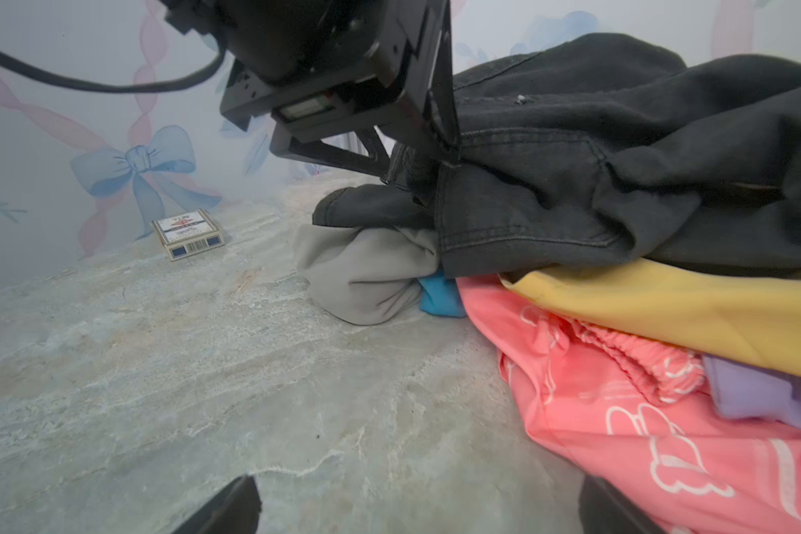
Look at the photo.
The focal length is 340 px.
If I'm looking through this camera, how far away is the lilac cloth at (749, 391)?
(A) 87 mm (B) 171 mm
B
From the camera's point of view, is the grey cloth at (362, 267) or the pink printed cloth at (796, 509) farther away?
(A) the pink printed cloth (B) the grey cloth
B
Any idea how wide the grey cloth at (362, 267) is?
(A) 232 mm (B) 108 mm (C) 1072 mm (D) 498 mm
B
